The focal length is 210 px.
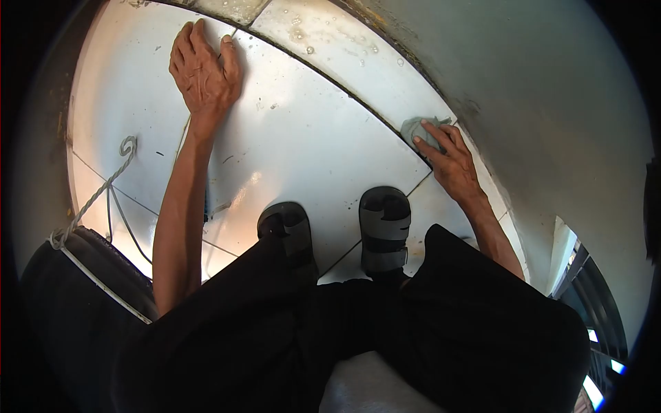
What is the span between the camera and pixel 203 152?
21.4 centimetres

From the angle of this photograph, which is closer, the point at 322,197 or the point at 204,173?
the point at 204,173

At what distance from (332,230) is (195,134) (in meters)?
0.30

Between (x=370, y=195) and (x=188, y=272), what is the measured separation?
0.30m

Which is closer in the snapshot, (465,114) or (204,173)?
(204,173)

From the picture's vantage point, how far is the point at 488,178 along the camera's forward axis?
1.425 ft

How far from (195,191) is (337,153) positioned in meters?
0.21

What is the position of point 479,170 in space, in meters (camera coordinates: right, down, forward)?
(0.340, -0.100, 0.416)

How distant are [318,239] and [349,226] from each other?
0.228ft

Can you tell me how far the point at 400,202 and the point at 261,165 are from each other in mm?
249

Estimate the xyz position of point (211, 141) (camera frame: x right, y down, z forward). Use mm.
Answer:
(-160, -91, 226)

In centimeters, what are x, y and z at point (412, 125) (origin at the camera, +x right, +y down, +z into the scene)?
(13.1, -14.9, 32.6)

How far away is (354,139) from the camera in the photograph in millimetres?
313

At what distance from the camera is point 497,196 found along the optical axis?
18.58 inches

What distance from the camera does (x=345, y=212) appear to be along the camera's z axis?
15.57 inches

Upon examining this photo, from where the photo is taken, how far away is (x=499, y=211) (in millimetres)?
511

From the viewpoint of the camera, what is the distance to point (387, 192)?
14.31 inches

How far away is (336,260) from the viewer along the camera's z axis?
47.7 cm

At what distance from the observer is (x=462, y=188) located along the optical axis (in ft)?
0.99

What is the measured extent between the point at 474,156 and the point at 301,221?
0.40 m

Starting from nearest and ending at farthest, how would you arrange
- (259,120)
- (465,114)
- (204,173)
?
(204,173) → (259,120) → (465,114)

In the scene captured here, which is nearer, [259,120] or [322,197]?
[259,120]

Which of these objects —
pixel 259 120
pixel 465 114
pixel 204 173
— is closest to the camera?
pixel 204 173
